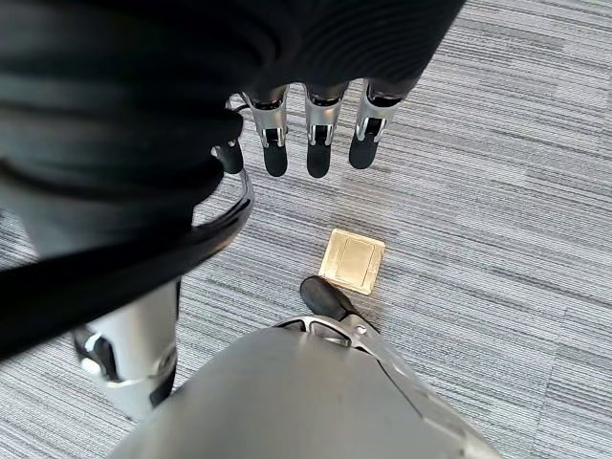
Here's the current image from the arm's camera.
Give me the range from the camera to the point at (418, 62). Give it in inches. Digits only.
3.4
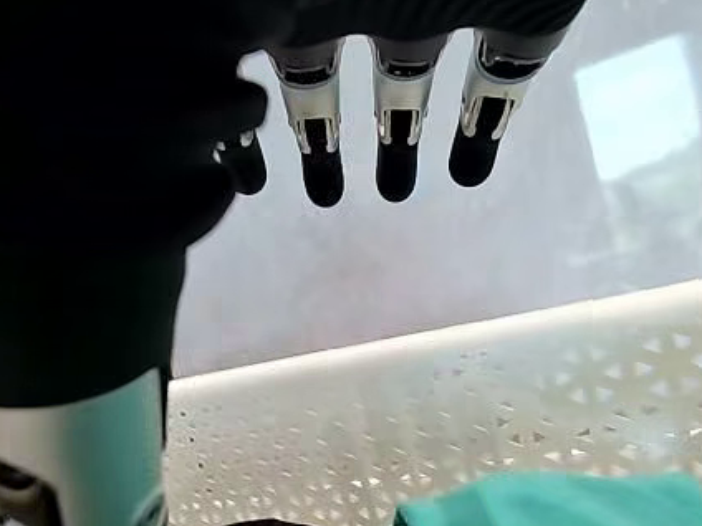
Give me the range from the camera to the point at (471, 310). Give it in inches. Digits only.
19.5
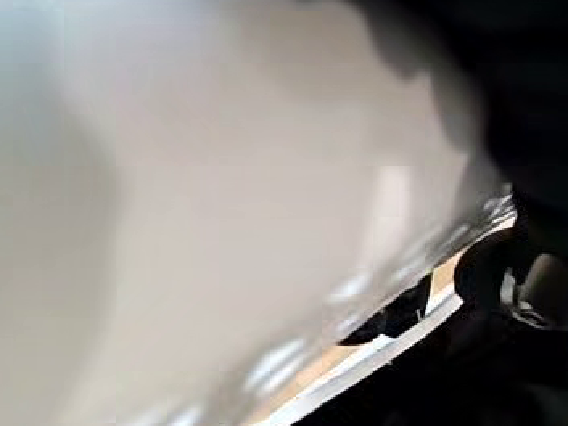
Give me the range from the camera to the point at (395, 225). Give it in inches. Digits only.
2.5
